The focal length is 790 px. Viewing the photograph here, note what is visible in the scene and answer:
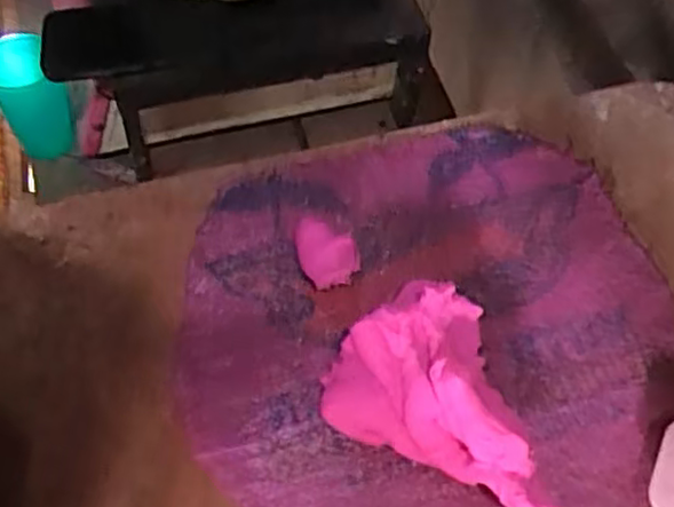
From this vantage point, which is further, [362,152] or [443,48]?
[443,48]

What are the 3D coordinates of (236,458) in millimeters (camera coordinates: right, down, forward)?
(-62, 125, 480)

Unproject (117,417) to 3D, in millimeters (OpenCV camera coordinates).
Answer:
(-136, 101, 486)

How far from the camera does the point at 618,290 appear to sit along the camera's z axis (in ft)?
1.82

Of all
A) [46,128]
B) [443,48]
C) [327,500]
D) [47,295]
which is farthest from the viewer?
[443,48]

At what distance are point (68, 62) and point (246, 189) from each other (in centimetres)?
25.1

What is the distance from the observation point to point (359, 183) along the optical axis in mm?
579

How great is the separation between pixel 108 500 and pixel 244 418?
3.66 inches

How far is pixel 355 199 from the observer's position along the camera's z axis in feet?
1.88

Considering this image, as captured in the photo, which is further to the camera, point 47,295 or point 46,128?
point 46,128

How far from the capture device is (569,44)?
895mm

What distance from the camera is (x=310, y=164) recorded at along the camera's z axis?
0.59 meters

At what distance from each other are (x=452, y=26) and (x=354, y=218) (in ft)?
2.09

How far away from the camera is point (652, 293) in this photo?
559 mm

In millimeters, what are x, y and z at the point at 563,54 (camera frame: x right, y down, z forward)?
(260, -229, 909)

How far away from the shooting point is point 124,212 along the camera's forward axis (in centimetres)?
55.1

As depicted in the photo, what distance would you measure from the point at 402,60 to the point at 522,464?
0.45m

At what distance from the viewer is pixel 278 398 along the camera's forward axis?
0.50m

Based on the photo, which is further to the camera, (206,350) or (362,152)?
(362,152)

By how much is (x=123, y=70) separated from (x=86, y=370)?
0.30 metres

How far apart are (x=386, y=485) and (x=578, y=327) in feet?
0.57

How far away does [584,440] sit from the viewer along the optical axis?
50.3cm

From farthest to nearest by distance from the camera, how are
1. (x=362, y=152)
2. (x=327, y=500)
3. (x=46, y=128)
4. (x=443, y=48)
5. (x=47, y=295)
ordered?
(x=443, y=48), (x=46, y=128), (x=362, y=152), (x=47, y=295), (x=327, y=500)
